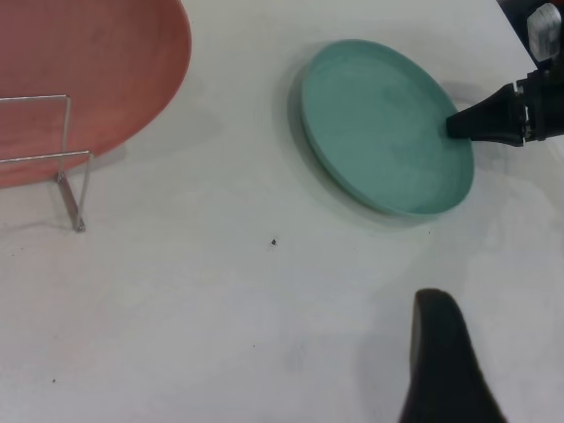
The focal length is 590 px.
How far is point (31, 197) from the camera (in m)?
0.383
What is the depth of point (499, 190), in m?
0.634
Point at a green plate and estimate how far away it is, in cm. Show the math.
Location: (374, 111)
Edge pixels: (314, 59), (457, 203)
Size in the image = √((457 − 314)² + (203 − 59)²) = 203 px
Real size ≈ 19.2 cm
Depth = focal length × real size ÷ size in the image = 590 × 19.2 ÷ 203 = 55.8 cm
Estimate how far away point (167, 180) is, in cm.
43.8
